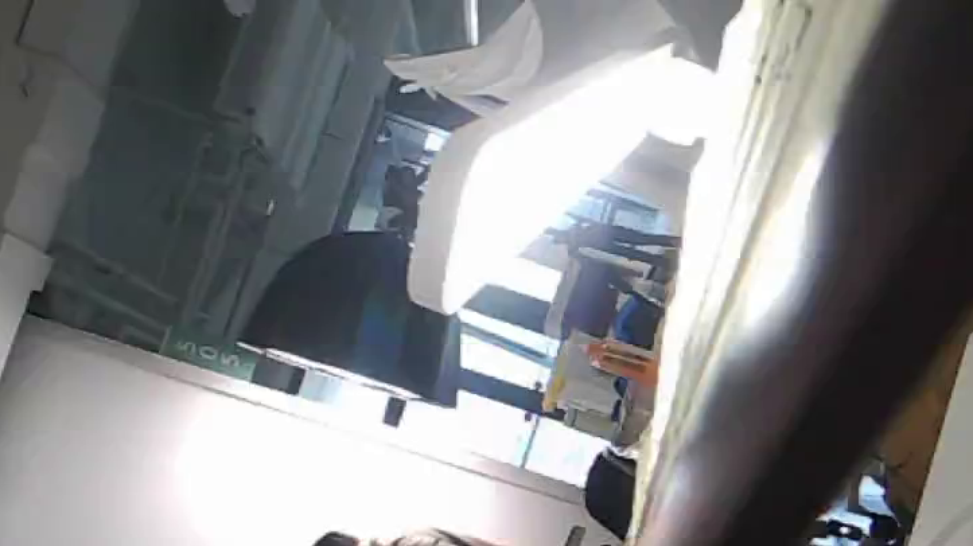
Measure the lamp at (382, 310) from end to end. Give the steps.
Real span ≈ 63.5 cm
Opposite edges: (272, 278), (458, 332)
Apparent span = √((458 - 272)² + (332 - 278)²) = 194 px
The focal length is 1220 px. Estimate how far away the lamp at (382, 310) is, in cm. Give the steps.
Distance from the camera = focal length · real span / apparent span = 1220 · 63.5 / 194 = 399.3 cm
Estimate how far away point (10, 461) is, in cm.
426.6
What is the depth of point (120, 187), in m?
4.649
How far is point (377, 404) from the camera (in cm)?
440.7
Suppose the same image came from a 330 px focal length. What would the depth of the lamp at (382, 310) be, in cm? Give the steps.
Distance from the camera = focal length · real span / apparent span = 330 · 63.5 / 194 = 108.0 cm
